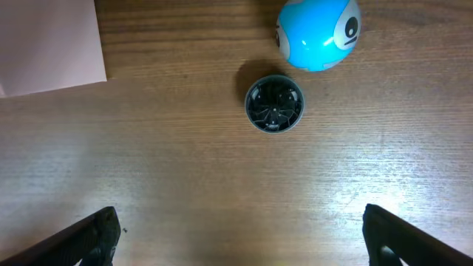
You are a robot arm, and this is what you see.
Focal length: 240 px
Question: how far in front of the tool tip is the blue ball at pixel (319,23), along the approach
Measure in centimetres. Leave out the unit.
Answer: 10.2

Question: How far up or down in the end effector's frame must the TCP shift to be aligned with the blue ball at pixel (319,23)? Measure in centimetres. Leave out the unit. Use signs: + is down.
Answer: -7.1

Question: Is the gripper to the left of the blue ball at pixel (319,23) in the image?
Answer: Yes

